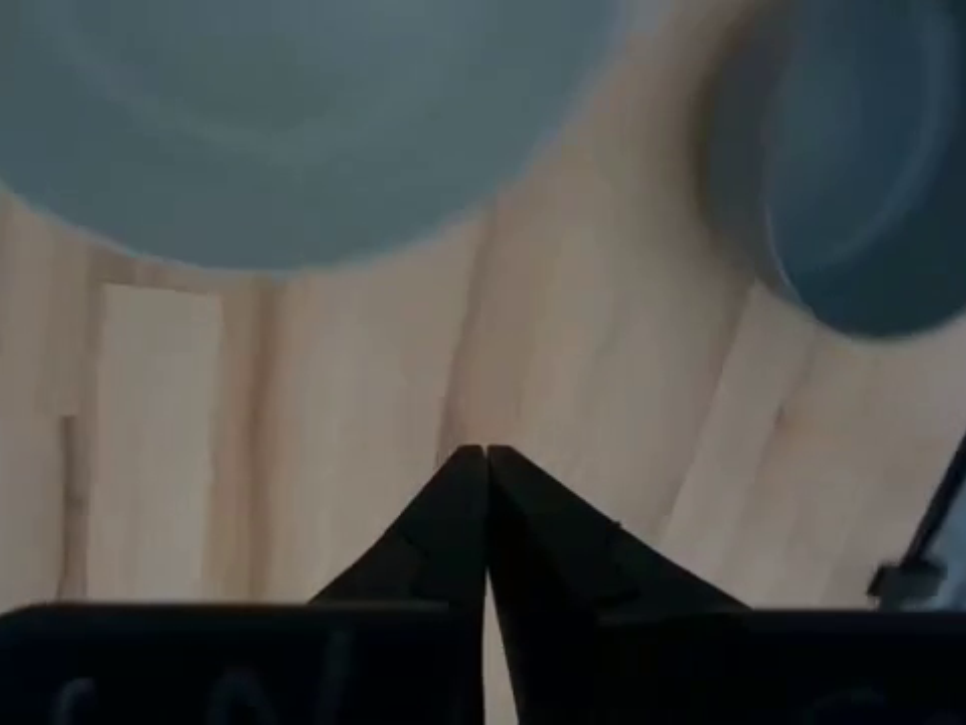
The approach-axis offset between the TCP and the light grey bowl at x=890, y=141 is 0.216 meters.
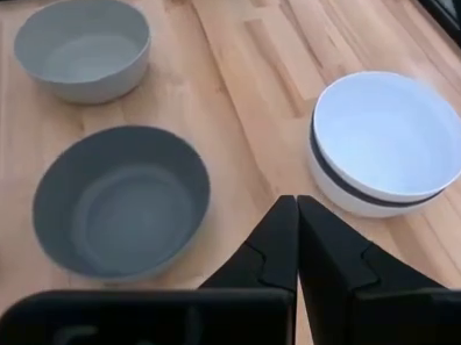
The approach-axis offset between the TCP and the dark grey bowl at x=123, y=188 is 0.274 meters.
